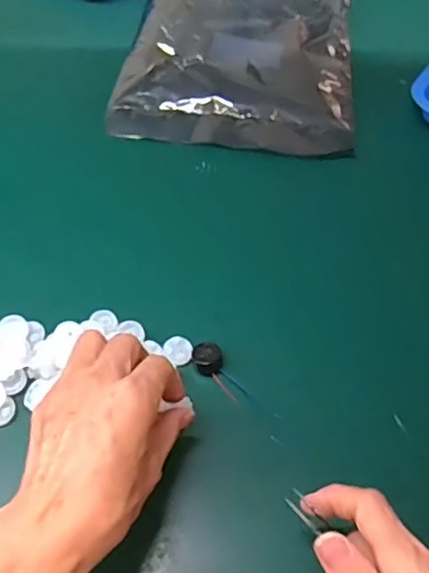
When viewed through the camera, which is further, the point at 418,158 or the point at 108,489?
the point at 418,158

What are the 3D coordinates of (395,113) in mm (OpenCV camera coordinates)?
(190, -181, 624)

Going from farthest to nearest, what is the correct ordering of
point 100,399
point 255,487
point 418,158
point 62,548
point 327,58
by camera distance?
point 327,58
point 418,158
point 255,487
point 100,399
point 62,548

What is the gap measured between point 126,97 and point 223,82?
0.100 metres

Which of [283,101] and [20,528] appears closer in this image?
[20,528]

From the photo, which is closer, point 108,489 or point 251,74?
point 108,489

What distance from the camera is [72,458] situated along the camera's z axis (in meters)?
0.295

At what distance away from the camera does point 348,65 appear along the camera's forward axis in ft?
2.143

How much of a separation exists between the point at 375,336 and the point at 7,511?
0.355 meters

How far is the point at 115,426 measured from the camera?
0.297 metres

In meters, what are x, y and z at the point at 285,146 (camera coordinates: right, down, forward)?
(0.070, -0.138, 0.583)

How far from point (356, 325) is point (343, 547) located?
27.0 centimetres

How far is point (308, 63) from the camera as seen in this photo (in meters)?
0.654

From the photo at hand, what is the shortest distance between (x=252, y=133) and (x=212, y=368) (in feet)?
0.867

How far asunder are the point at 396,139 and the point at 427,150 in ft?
0.103

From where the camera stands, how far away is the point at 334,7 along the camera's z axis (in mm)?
727

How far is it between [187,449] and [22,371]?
0.127m

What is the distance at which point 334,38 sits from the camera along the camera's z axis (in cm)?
68.2

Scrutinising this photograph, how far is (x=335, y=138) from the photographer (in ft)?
1.948

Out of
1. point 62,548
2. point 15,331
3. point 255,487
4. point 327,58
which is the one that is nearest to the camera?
point 62,548

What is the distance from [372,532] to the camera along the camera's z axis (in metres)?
0.300

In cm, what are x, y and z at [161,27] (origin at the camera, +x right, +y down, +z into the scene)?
(-6.0, -29.3, 66.7)

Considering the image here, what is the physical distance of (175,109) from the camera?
0.591 m
